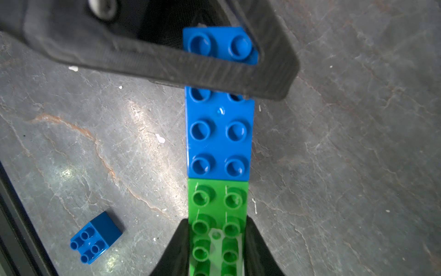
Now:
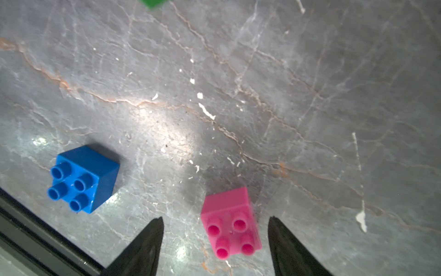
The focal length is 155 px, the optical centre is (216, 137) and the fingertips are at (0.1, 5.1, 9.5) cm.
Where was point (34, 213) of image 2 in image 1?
[37, 233]
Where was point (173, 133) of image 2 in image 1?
[165, 233]
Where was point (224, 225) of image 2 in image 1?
out of view
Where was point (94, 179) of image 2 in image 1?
[105, 246]
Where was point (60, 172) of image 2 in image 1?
[87, 235]
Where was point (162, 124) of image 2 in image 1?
[161, 226]
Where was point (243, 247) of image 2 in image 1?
out of view
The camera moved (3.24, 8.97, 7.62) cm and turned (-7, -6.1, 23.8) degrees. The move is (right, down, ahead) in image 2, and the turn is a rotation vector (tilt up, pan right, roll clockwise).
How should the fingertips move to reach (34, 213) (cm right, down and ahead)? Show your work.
Same point in image 1: (37, 233)
Lens distortion: small
Without the rotation = (37, 233) rotated by (7, 6.1, -23.8) degrees = (123, 251)
Parallax in x = 123 - 34 = 89 px
Pixels from centre = 123 - 216 = -93 px
Depth = (focal length * move right - pixels from centre * move ahead) / parallax = (155 * 3.24 - (-93) * 7.62) / 89 = (502.2 - (-708.66)) / 89 = 1210.86 / 89 = 13.6 cm
Right of the camera: about -16.0 cm
Down from the camera: about 6.2 cm
Offset = (right, down, depth) - fingertips = (-16.0, 6.2, 13.6) - (0.1, 5.1, 9.5) = (-16.1, 1.1, 4.1) cm
Between the fingers? no
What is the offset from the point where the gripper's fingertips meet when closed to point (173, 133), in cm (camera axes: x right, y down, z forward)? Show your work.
Same point in image 1: (165, 233)
Lens distortion: small, but non-square pixels can throw off triangulation
Estimated depth: about 10.7 cm
Right of the camera = (x - centre x) * depth / focal length = (173 - 216) * 10.7 / 155 = -3.0 cm
Down from the camera = (y - centre y) * depth / focal length = (133 - 137) * 10.7 / 155 = -0.3 cm
Offset = (right, down, depth) - fingertips = (-3.0, -0.3, 10.7) - (0.1, 5.1, 9.5) = (-3.1, -5.4, 1.2) cm
Between the fingers? no
